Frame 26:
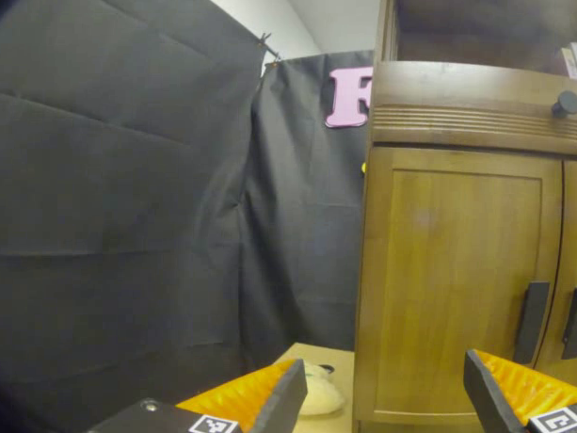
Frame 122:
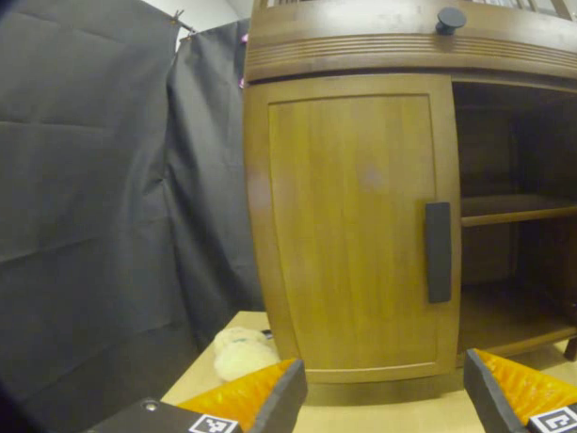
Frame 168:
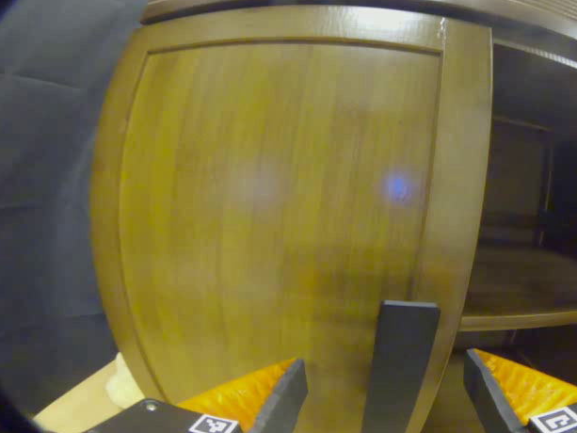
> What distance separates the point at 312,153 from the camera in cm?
Approximately 13.1cm
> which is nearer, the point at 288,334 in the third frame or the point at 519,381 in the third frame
The point at 519,381 in the third frame
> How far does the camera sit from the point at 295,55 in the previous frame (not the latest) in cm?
Approximately 32.5cm
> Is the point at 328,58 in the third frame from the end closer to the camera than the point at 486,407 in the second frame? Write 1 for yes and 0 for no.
0
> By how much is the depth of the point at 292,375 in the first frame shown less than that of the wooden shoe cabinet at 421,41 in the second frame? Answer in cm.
17.5cm
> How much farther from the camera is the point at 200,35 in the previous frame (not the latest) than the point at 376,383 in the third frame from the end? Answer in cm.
70.9cm
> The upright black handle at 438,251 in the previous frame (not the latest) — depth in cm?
Approximately 33.4cm
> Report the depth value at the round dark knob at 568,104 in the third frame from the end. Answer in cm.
Approximately 24.2cm
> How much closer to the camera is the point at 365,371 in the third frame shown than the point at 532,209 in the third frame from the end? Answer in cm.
15.2cm
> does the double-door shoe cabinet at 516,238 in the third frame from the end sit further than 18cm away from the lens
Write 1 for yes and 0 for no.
1
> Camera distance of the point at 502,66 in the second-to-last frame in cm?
Approximately 27.8cm
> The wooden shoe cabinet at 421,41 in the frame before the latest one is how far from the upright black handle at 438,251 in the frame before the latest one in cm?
Approximately 31.1cm
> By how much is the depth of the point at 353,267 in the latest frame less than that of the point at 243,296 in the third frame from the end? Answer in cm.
111.9cm
